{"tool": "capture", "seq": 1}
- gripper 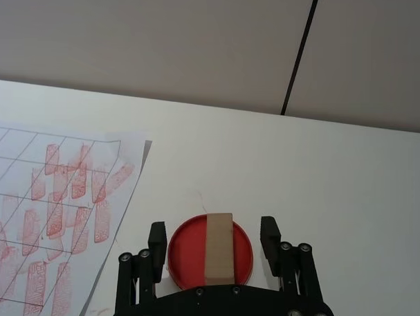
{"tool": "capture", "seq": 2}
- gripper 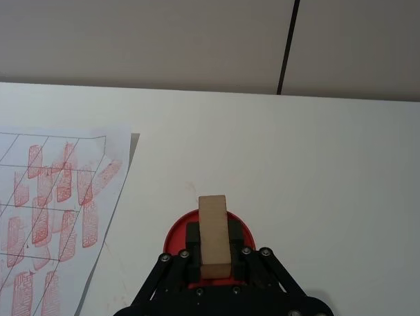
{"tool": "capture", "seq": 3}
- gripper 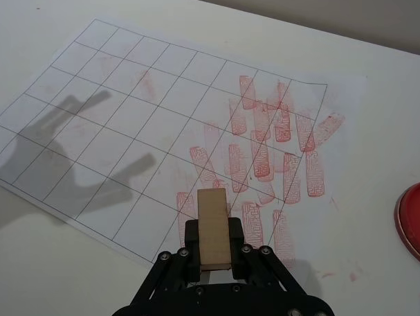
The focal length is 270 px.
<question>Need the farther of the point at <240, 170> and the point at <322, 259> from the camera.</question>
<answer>point at <240, 170></answer>
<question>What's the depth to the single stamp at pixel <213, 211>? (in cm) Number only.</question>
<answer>16.5</answer>
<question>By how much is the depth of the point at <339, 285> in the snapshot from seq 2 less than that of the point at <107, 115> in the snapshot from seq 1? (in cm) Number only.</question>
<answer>11.4</answer>
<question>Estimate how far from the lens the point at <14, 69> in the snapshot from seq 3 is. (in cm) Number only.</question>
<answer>26.8</answer>
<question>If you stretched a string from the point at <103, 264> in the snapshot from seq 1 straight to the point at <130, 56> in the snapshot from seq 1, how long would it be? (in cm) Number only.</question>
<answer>21.1</answer>
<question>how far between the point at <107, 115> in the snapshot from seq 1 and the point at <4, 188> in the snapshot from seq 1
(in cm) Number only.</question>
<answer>11.9</answer>
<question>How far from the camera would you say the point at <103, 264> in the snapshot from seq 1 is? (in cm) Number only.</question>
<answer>21.5</answer>
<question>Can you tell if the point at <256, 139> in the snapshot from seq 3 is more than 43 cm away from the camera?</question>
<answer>no</answer>
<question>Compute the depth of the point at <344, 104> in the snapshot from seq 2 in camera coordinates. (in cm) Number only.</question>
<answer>26.6</answer>
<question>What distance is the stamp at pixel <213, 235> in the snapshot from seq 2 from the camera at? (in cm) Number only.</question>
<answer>15.9</answer>
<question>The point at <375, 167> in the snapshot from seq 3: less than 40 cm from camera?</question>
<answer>yes</answer>
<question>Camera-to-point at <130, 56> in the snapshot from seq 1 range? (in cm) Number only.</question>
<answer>29.5</answer>
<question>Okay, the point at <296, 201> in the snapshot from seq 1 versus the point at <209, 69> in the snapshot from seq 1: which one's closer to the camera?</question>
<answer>point at <296, 201> in the snapshot from seq 1</answer>
